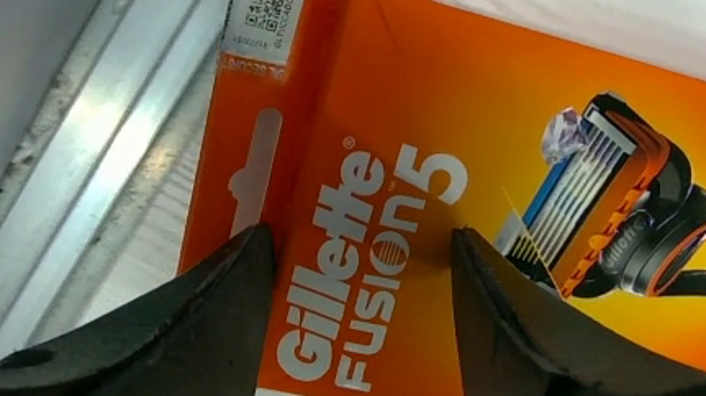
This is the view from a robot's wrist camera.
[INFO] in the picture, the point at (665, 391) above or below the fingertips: below
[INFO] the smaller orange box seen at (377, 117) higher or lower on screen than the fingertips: higher
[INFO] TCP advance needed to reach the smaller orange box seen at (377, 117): 2 centimeters
